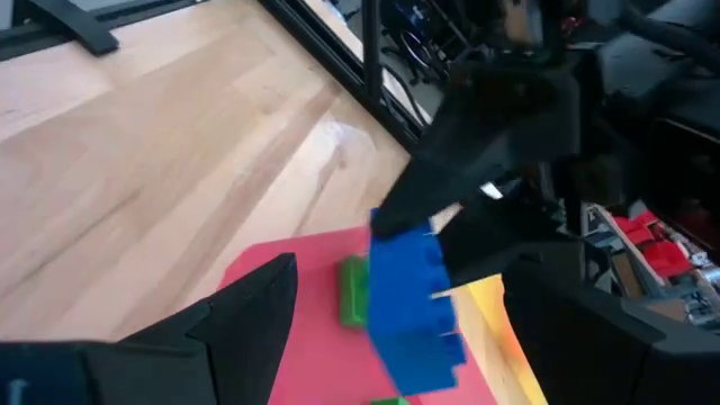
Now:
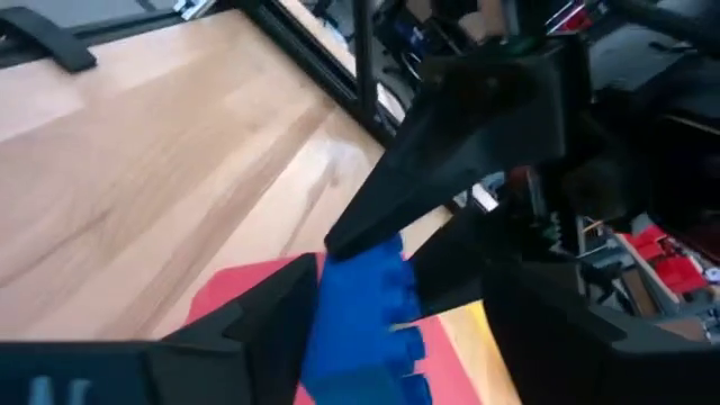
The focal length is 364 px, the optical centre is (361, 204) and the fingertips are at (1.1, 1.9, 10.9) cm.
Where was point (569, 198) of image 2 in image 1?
[576, 187]
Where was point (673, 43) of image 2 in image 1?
[672, 52]
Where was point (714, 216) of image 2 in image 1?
[700, 205]
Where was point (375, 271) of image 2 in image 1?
[414, 249]
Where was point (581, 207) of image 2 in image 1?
[587, 195]
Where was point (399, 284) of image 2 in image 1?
[434, 260]
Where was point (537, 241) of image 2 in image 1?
[546, 223]
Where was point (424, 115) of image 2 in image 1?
[454, 114]
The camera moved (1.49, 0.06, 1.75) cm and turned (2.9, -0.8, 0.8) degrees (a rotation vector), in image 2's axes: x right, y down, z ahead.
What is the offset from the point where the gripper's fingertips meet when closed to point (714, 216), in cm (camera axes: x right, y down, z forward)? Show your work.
Match in image 1: (700, 205)
Lens distortion: small
Without the rotation = (700, 205) rotated by (-2.9, 0.8, -0.8) degrees = (710, 219)
Disparity in x = 710 - 714 = -4 px, too small to triangulate
Depth by eye ≈ 10.7 cm
Right of the camera = (x - centre x) * depth / focal length = (714 - 361) * 10.7 / 364 = 10.4 cm
Down from the camera = (y - centre y) * depth / focal length = (216 - 204) * 10.7 / 364 = 0.4 cm
From the fingertips = (right, down, depth) - fingertips = (10.4, 0.4, 10.7) - (1.1, 1.9, 10.9) = (9.3, -1.5, -0.2) cm
Between the fingers? no
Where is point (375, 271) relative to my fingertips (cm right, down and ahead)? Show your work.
Match in image 1: (414, 249)
Lens distortion: small
Without the rotation = (414, 249) rotated by (-2.9, 0.8, -0.8) degrees = (420, 267)
Disparity in x = 420 - 375 = 45 px
Pixels from centre = 420 - 361 = 59 px
Depth = (focal length * move right - pixels from centre * move ahead) / disparity = (364 * 1.49 - 59 * 1.75) / 45 = (542.36 - 103.25) / 45 = 439.11 / 45 = 9.8 cm
Right of the camera = (x - centre x) * depth / focal length = (375 - 361) * 9.8 / 364 = 0.4 cm
Down from the camera = (y - centre y) * depth / focal length = (271 - 204) * 9.8 / 364 = 1.8 cm
From the fingertips = (right, down, depth) - fingertips = (0.4, 1.8, 9.8) - (1.1, 1.9, 10.9) = (-0.7, -0.1, -1.1) cm
Between the fingers? yes
